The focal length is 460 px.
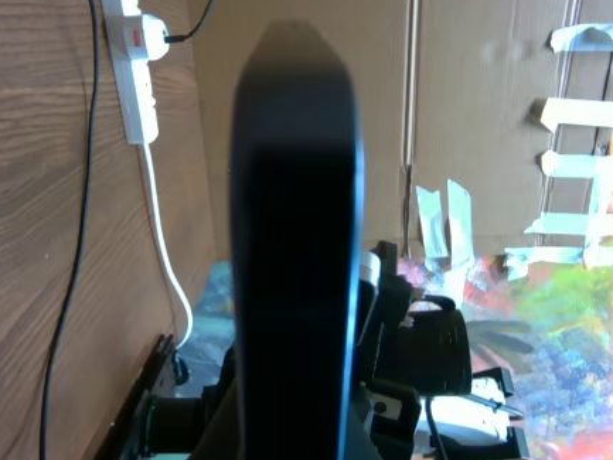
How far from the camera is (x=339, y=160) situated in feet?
0.154

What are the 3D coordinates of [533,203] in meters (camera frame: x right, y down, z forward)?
(0.506, -0.060, 1.035)

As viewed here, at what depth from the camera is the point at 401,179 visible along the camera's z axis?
1.012 metres

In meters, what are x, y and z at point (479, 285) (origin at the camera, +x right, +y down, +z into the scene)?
(0.415, 0.133, 1.116)

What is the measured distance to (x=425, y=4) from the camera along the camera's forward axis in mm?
882

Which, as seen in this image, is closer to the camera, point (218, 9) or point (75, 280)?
point (75, 280)

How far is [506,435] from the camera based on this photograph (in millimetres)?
462

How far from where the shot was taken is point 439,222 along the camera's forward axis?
105.2cm

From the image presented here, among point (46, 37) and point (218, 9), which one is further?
point (218, 9)

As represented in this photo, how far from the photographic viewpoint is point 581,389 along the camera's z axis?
4.053 ft

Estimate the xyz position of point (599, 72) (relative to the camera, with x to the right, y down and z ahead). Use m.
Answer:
(0.592, -0.318, 0.930)

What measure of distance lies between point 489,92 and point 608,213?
1.329 ft

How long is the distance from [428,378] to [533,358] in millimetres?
1066

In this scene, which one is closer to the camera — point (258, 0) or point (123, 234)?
point (123, 234)

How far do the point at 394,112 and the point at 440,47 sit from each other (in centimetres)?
15.2

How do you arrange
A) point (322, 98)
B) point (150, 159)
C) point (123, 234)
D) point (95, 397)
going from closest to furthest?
point (322, 98), point (95, 397), point (123, 234), point (150, 159)

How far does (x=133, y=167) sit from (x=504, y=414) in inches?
20.45

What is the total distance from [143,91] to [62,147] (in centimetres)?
17.4

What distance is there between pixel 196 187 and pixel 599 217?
0.894 meters

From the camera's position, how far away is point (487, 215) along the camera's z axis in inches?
41.15

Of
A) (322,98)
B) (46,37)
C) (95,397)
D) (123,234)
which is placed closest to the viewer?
(322,98)

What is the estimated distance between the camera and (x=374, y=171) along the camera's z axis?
1006mm

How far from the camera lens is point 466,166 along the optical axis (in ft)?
3.286
